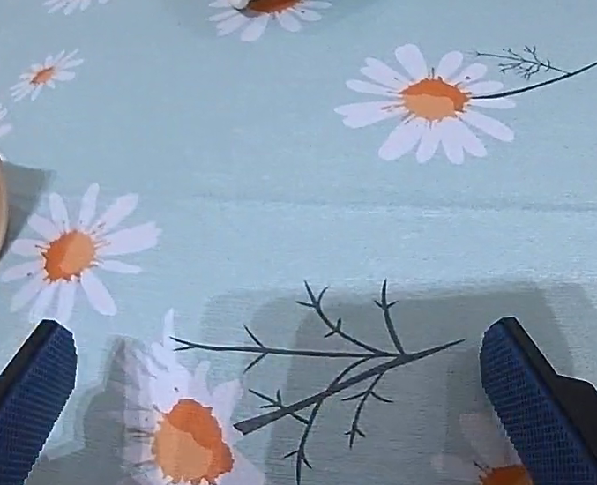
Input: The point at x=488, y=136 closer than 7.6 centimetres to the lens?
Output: No
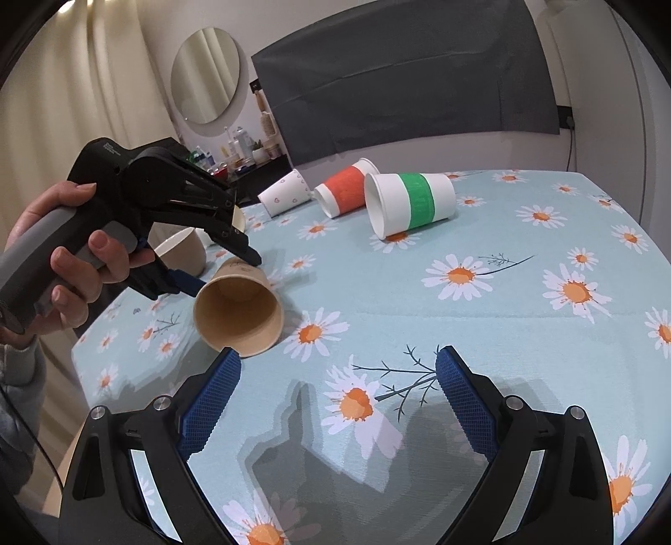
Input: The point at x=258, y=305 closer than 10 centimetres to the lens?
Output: No
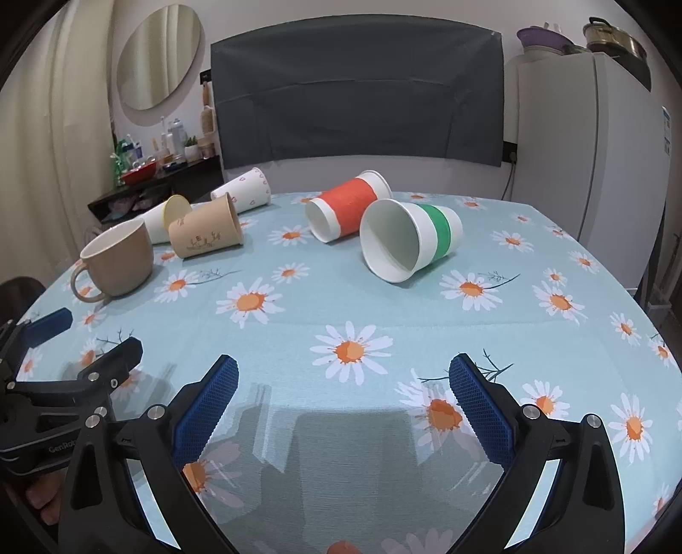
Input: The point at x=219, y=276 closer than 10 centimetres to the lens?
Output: No
